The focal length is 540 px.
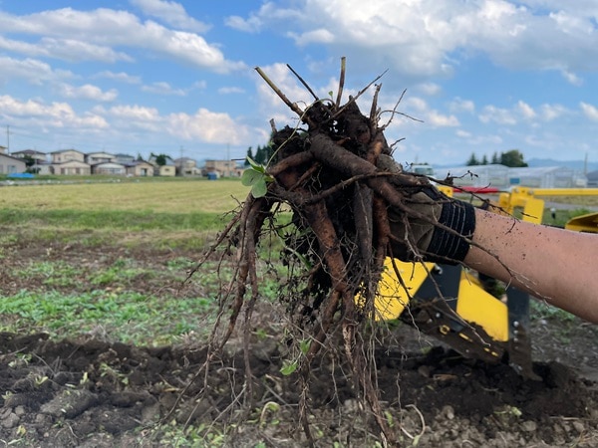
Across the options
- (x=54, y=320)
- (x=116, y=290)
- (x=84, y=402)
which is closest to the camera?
(x=84, y=402)

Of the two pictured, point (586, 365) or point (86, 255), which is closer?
point (586, 365)

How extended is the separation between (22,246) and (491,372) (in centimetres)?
734

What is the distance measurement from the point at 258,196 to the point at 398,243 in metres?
0.55

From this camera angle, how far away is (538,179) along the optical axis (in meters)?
33.1

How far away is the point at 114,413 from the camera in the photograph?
2859 mm

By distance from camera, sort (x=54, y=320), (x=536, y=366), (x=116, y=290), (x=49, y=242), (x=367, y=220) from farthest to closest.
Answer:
(x=49, y=242) → (x=116, y=290) → (x=54, y=320) → (x=536, y=366) → (x=367, y=220)

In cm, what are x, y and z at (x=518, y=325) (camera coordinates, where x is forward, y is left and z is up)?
(333, -136, -63)

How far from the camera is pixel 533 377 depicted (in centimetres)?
329

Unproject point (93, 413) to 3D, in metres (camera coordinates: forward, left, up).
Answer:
(2.85, 1.09, -1.01)

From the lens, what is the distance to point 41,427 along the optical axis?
2.70 m

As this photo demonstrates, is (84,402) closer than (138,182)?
Yes

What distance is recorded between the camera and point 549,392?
3.14 m

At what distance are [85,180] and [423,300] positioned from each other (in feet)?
182

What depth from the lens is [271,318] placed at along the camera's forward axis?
4.68 m

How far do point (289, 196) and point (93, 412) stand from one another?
5.83 ft

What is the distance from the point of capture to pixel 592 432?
2889mm

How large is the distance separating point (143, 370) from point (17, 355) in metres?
0.93

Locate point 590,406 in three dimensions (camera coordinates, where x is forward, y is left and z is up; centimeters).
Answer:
(308, -167, -105)

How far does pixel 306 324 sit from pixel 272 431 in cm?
89

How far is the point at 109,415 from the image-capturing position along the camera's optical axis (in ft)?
9.30

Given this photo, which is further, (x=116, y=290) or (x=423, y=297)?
(x=116, y=290)

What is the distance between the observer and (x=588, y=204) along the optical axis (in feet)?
80.3
